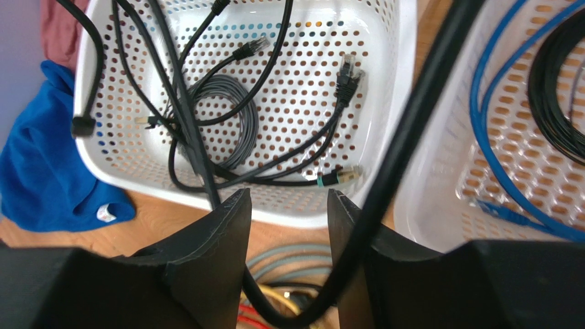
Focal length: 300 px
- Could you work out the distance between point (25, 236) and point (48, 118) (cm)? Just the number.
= 21.0
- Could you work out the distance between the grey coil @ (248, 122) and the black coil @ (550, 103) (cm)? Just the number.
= 27.2
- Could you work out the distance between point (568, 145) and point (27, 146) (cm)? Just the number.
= 64.5
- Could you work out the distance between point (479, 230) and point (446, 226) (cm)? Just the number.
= 3.4
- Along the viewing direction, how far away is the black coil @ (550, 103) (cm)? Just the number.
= 23.1
